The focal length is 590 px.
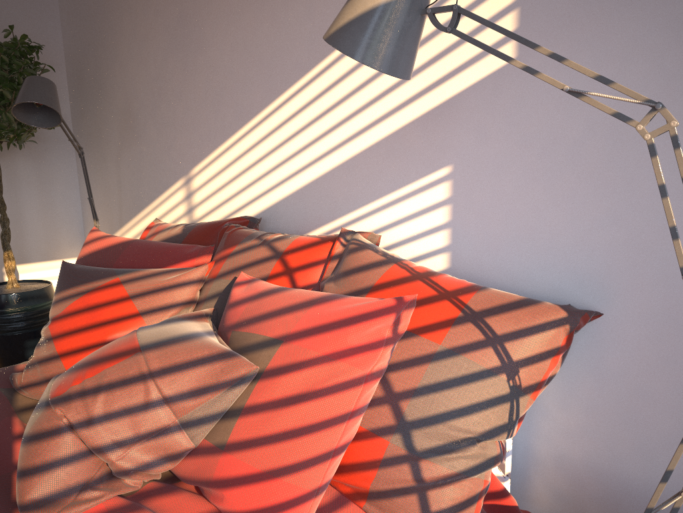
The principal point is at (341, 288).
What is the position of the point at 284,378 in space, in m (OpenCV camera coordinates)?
(-0.13, 0.20, 1.30)

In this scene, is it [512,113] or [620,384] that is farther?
[512,113]

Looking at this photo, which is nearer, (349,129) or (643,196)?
(643,196)

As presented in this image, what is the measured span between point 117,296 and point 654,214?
160cm

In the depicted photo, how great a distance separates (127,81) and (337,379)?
258cm

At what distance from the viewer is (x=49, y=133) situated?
3.80 metres

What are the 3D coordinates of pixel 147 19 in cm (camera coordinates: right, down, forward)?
(-95, -132, 291)

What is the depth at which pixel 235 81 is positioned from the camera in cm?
245

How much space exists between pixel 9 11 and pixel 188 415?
3.37m

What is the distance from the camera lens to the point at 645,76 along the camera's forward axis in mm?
1301

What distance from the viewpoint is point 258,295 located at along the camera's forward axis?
5.37 feet

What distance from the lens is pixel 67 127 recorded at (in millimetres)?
2867

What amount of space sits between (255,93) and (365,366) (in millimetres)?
1488

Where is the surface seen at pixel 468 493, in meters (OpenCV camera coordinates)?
(0.28, 0.46, 1.32)

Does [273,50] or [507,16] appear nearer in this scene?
[507,16]

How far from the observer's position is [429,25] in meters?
1.70

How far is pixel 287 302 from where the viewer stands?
4.94 ft

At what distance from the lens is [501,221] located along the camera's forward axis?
5.34ft

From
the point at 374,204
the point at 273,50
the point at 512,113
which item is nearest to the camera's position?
the point at 512,113

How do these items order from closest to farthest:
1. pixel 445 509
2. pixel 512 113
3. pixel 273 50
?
pixel 445 509 → pixel 512 113 → pixel 273 50

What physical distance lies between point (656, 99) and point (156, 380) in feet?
4.18

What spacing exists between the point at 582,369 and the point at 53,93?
234cm

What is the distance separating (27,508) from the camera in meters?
1.23
